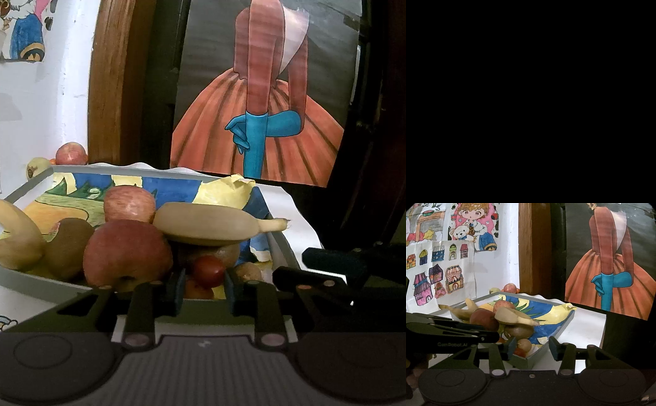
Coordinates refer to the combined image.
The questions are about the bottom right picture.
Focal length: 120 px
the small brown fruit located at x=525, y=345 camera distance: 20.8 centimeters
est. distance the small brown fruit located at x=525, y=345 to the spot at x=546, y=353: 4.6 centimeters
Euclidean the white tabletop located at x=582, y=328–the wall located at x=497, y=266: 47.4 centimeters
nearest to cam (the wall located at x=497, y=266|the white tabletop located at x=582, y=328): The white tabletop
the spot at x=555, y=239 depth from viewpoint: 60.9 centimeters
the spot at x=572, y=277 z distance from camera: 65.4 centimeters
